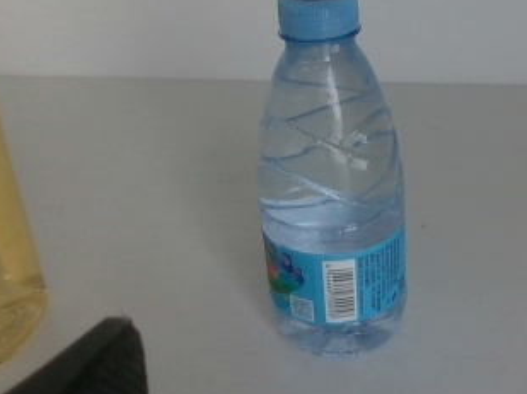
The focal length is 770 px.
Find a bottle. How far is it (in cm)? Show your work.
Location: (330, 171)
Edge pixels: (257, 174), (400, 164)
Apparent size = sqrt((400 - 257)^2 + (174 - 164)^2) = 143 px
True size ≈ 6.2 cm
Distance from the camera = focal length * true size / apparent size = 770 * 6.2 / 143 = 33.4 cm
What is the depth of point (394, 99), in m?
0.630
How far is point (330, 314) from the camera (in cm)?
33.9
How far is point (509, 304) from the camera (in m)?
0.387
